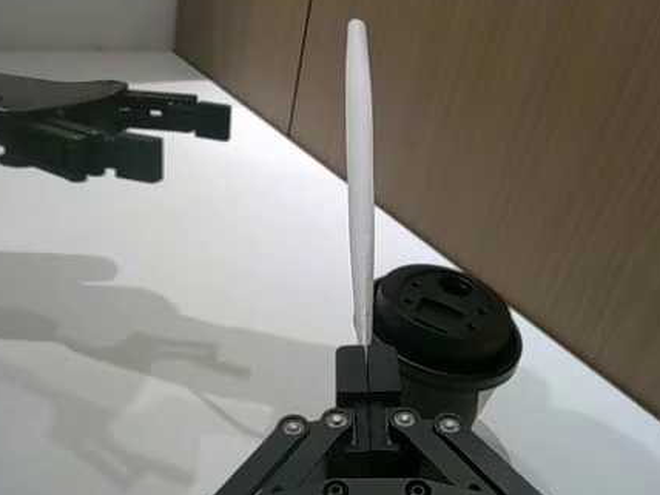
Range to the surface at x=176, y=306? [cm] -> 44.1 centimetres
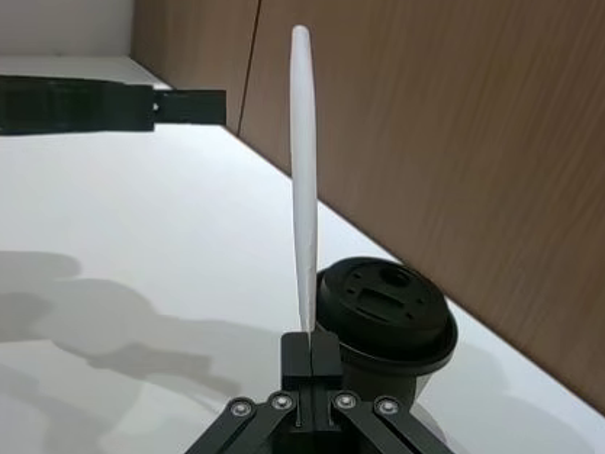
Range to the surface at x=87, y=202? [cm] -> 53.0 centimetres
